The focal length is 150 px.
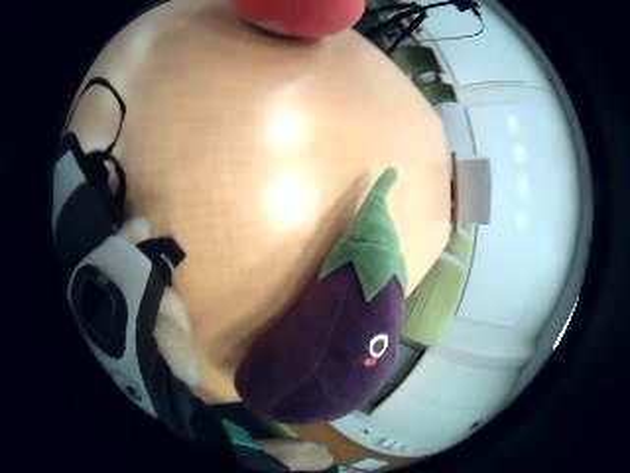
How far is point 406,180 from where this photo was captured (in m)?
0.180

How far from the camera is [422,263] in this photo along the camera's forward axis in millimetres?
283

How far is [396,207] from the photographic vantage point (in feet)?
0.560

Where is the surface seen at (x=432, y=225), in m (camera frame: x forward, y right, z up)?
(0.292, 0.259, 0.005)

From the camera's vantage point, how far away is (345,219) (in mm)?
120

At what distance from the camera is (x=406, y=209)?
190 mm

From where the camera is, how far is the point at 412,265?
0.240 meters

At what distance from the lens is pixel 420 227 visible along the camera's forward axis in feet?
0.781

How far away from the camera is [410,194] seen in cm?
19.3

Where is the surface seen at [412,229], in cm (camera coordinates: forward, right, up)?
(21.4, 14.8, -0.3)

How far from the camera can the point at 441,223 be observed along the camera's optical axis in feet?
1.218
